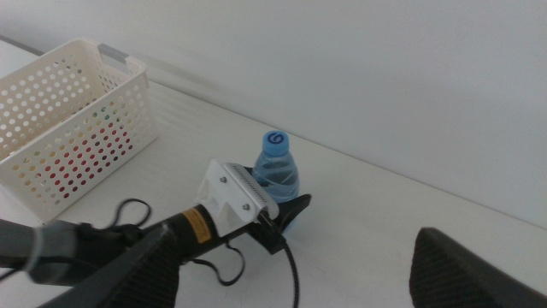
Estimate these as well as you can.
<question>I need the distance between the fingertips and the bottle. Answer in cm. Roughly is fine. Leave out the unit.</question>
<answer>35</answer>
